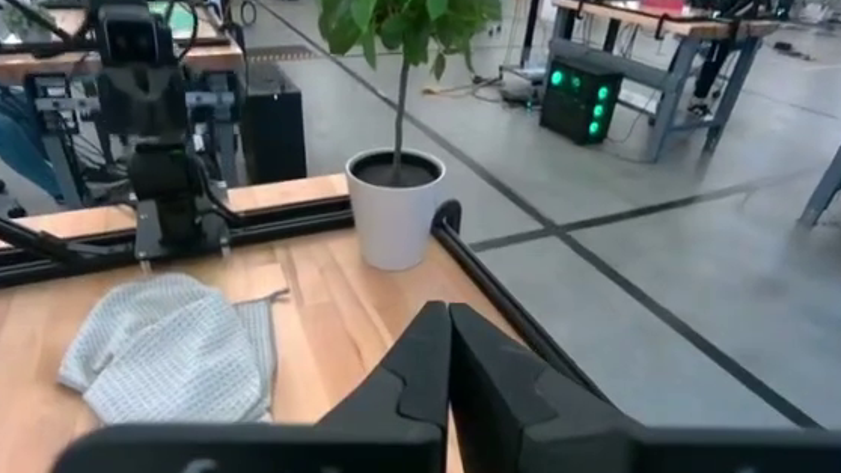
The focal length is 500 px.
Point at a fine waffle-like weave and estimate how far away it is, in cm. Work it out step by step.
Location: (169, 348)
Endpoints: (68, 348), (273, 348)
Size in pixels = 273 - 68 = 205 px
Actual size ≈ 21.5 cm
Distance from the camera = focal length * actual size / size in pixels = 500 * 21.5 / 205 = 52.4 cm
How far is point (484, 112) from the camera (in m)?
3.887
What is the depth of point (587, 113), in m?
3.283
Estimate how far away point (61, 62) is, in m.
1.291
